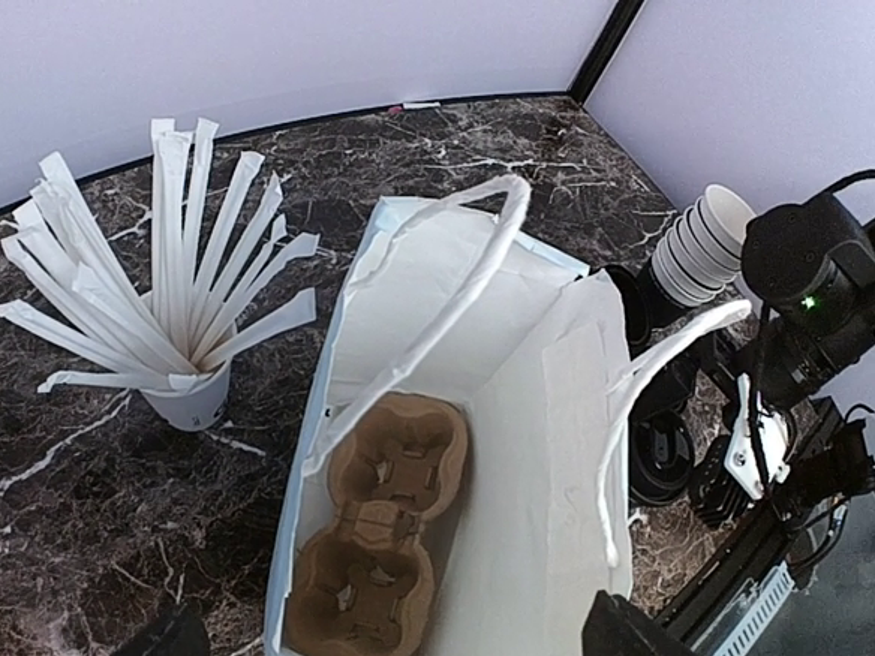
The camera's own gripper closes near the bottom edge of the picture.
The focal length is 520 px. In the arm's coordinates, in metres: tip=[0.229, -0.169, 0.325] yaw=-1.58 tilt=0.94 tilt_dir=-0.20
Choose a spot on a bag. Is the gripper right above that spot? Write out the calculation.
Bag: at (504, 298)
Spot straight below the gripper: (300, 622)
Offset right in the picture ≈ 0.089 m
Offset up in the picture ≈ 0.163 m
Picture right, in the arm's axes = (cos(yaw), sin(yaw)) = (cos(-1.58), sin(-1.58)) = (-0.009, -1.000)
Picture up, in the arm's axes = (-sin(yaw), cos(yaw)) = (1.000, -0.009)
Move = offset right × picture right + offset up × picture up = 0.089 × (-0.009, -1.000) + 0.163 × (1.000, -0.009) = (0.162, -0.090) m
Goal = tip + move = (0.229, -0.169) + (0.162, -0.090) = (0.391, -0.259) m
Length of the move = √(0.162² + (-0.090)²) = 0.185 m
Lined up (within 0.02 m)? 0.185 ≥ 0.02, so no
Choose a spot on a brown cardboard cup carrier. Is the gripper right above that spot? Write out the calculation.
Brown cardboard cup carrier: at (363, 587)
Spot straight below the gripper: (300, 622)
Offset right in the picture ≈ 0.048 m
Offset up in the picture ≈ 0.027 m
Picture right, in the arm's axes = (cos(yaw), sin(yaw)) = (cos(-1.58), sin(-1.58)) = (-0.009, -1.000)
Picture up, in the arm's axes = (-sin(yaw), cos(yaw)) = (1.000, -0.009)
Move = offset right × picture right + offset up × picture up = 0.048 × (-0.009, -1.000) + 0.027 × (1.000, -0.009) = (0.027, -0.048) m
Goal = tip + move = (0.229, -0.169) + (0.027, -0.048) = (0.256, -0.217) m
Length of the move = √(0.027² + (-0.048)²) = 0.055 m
Lined up (within 0.02 m)? 0.055 ≥ 0.02, so no
